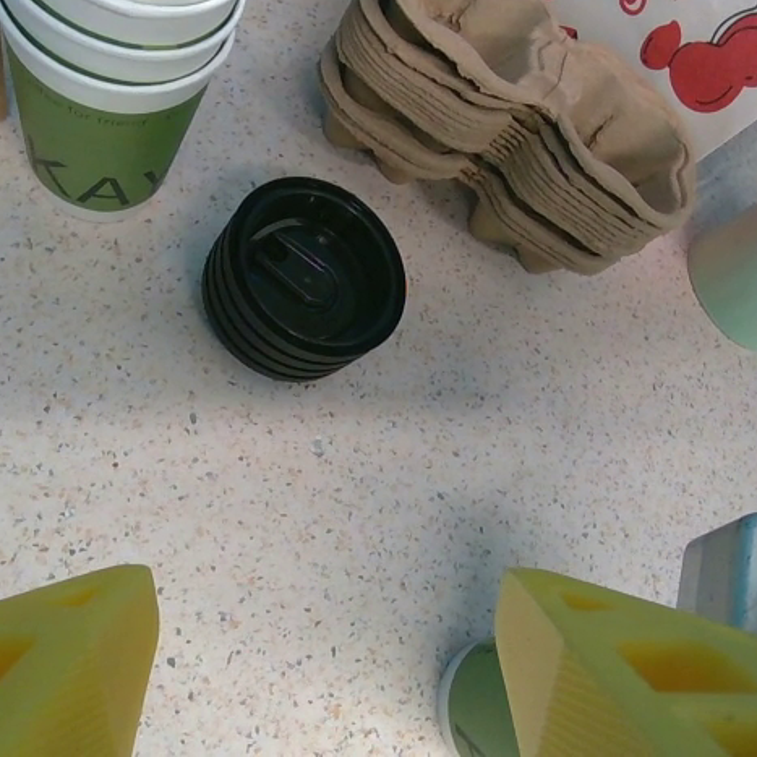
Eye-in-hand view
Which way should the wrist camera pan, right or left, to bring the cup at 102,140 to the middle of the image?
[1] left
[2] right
[1]
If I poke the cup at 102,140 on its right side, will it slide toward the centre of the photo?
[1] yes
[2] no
[2]
